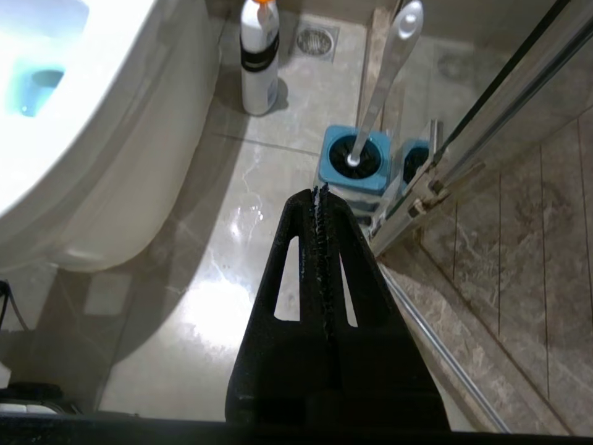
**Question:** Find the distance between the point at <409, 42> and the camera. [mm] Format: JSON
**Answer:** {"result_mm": 353}

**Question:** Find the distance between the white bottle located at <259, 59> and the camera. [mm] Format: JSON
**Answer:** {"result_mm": 667}

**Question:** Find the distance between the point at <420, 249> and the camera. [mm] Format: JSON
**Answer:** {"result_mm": 724}

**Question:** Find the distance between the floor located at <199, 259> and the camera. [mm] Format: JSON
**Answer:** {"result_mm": 701}

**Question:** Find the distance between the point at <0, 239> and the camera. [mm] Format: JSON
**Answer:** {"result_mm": 305}

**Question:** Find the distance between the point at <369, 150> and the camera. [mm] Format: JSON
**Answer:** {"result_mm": 607}

